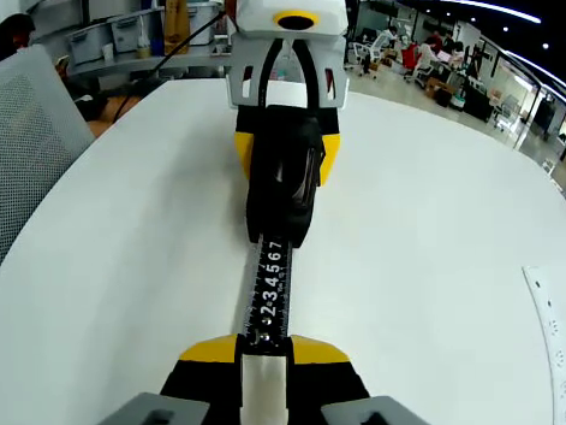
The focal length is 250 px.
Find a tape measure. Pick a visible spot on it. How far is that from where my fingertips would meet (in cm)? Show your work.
Where the fingertips would meet: pixel (275, 334), depth ≈ 12.5 cm
Tape measure: pixel (267, 313), depth ≈ 12.7 cm
Forward = object depth − fingertip depth = 12.7 − 12.5 = 0.2 cm
Right of the fingertips ≈ -0.5 cm
Down from the fingertips ≈ -1.2 cm
Distance = √(forward² + right² + down²) = √(0.2² + (-0.5)² + (-1.2)²) = 1.3 cm
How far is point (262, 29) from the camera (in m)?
0.127
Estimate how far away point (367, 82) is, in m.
3.155
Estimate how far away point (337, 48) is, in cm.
16.4
